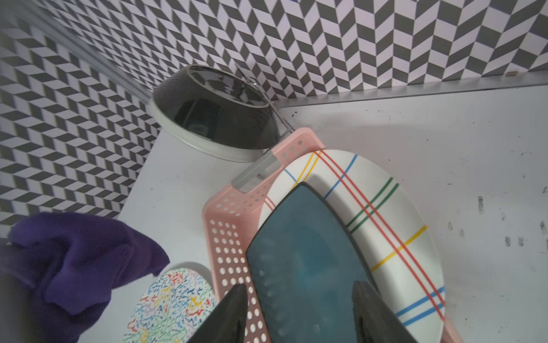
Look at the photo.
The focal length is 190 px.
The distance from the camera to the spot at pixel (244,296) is 3 in.
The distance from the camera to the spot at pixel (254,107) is 12 in.
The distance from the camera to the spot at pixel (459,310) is 8 in.
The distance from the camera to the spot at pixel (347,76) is 14 in.
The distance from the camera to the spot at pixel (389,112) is 13 in.
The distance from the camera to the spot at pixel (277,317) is 10 in.
